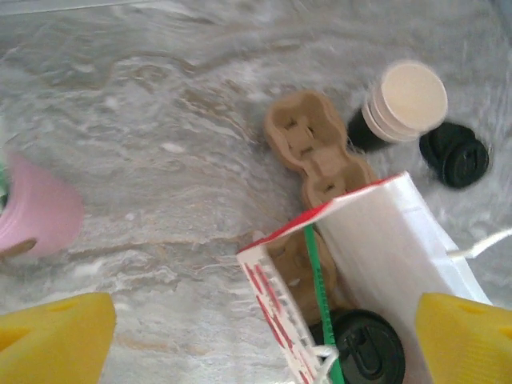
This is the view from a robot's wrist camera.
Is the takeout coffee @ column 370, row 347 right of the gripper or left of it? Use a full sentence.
Horizontally, the takeout coffee @ column 370, row 347 is offset from the gripper to the right.
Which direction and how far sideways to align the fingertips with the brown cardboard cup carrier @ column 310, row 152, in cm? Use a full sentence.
Taken left-right from the claw, the brown cardboard cup carrier @ column 310, row 152 is located 6.6 centimetres to the right.
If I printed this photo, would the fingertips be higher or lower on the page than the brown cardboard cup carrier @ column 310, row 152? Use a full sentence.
The fingertips are lower in the photo.
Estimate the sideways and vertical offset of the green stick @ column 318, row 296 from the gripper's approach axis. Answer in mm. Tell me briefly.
Move 60 millimetres to the right and 175 millimetres down.
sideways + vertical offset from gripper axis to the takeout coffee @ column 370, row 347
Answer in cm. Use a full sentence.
Move the gripper 10.5 centimetres to the right and 19.7 centimetres down.
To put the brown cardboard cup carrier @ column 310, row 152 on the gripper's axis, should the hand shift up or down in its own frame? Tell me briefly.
Go down.
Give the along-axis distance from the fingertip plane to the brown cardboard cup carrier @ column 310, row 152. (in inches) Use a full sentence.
For the fingertips to be even with the brown cardboard cup carrier @ column 310, row 152, the arm must advance 13.9 inches.
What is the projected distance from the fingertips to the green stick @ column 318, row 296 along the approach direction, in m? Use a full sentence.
The approach-axis offset between the TCP and the green stick @ column 318, row 296 is 0.189 metres.
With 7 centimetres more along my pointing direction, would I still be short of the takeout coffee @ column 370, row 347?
yes
